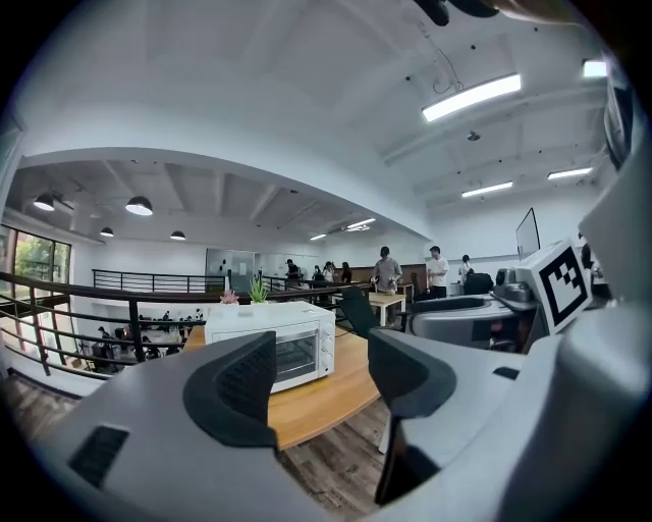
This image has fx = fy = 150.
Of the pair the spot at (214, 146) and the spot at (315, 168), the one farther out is the spot at (315, 168).
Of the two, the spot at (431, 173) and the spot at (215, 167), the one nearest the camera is the spot at (215, 167).
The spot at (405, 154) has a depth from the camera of 2.4 m.
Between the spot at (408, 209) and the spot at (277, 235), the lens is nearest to the spot at (408, 209).
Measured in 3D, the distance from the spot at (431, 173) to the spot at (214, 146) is 4.2 m.
